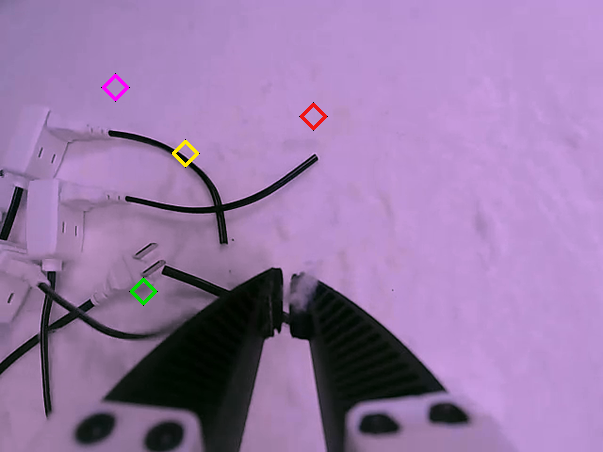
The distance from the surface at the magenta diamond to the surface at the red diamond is 0.15 metres.
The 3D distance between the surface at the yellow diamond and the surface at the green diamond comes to 0.09 metres.
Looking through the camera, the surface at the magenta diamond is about 0.30 metres away.
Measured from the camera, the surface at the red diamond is 0.25 metres away.
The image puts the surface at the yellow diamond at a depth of 0.27 metres.
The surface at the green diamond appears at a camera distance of 0.25 metres.
